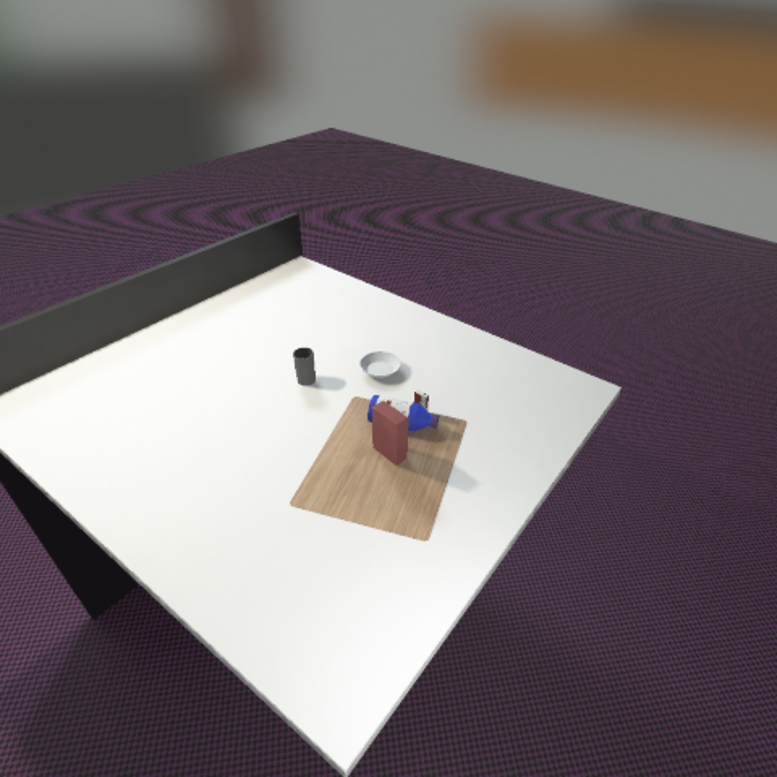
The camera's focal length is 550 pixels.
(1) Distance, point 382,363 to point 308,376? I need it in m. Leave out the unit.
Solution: 0.203
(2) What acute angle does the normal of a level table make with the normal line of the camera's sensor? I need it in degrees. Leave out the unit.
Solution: 51
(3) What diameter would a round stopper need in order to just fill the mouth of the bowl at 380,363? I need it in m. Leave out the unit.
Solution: 0.102
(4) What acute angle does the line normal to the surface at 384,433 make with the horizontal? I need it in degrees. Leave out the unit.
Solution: 0
